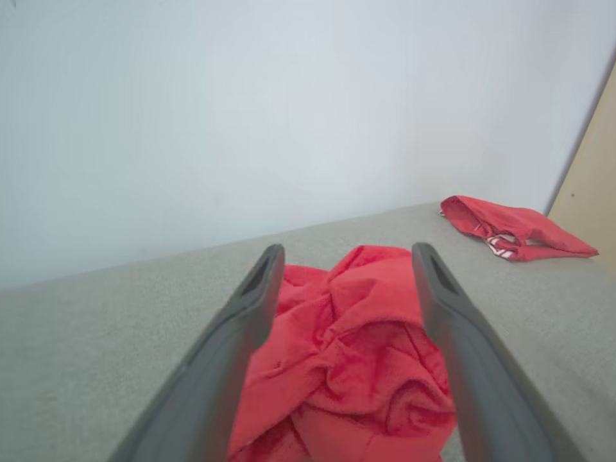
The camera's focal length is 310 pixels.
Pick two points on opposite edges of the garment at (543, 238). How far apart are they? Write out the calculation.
True size ≈ 24.1 cm
Edges: (448, 220), (596, 249)
Size in pixels = √((596 − 448)² + (249 − 220)²) = 151 px
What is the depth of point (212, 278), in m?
0.315
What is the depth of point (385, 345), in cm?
16.9
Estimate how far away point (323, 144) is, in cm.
56.7
